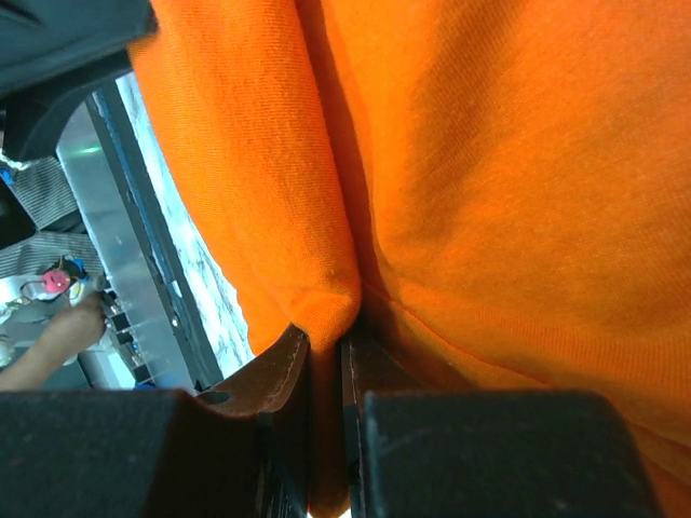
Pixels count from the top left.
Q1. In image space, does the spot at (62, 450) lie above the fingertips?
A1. No.

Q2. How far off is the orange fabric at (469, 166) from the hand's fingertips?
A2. Looks like 3.2 in.

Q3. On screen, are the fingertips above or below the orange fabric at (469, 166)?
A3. In the frame, the fingertips are below the orange fabric at (469, 166).

